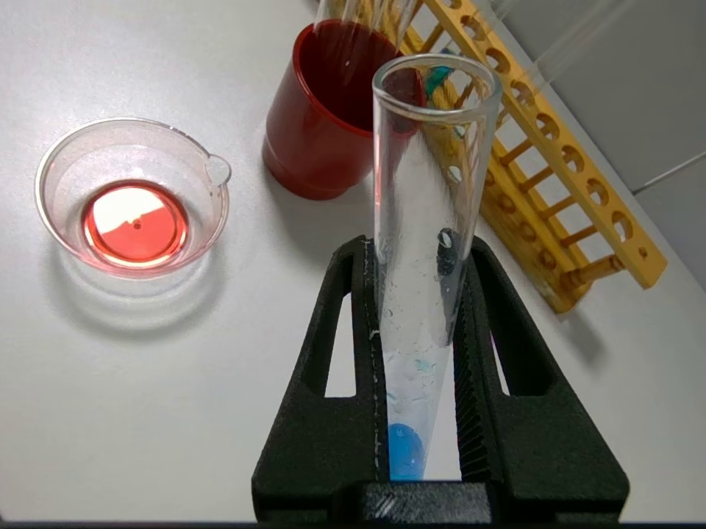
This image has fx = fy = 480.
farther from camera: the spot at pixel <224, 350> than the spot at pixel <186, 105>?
No.

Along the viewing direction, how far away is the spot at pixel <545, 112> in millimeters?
Around 342 mm.

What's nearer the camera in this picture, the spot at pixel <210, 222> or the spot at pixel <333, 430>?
The spot at pixel <333, 430>.

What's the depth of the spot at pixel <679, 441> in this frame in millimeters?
Around 409 mm.

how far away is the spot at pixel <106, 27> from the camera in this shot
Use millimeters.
Around 315 mm.

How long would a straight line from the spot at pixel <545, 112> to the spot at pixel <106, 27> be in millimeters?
Around 303 mm.

